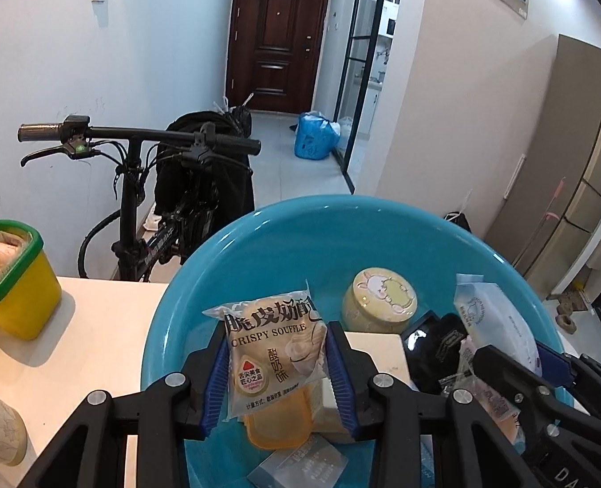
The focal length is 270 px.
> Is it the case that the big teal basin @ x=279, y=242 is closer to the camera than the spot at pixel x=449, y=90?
Yes.
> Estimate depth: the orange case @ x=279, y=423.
It's about 139 mm away.
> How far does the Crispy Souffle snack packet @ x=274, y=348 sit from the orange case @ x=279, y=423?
74 mm or so.
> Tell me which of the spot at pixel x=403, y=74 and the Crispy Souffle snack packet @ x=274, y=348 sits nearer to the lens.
The Crispy Souffle snack packet @ x=274, y=348 is closer.
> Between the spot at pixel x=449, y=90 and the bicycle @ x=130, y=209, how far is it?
1353 mm
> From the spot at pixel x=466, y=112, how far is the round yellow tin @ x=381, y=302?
roughly 1340 mm
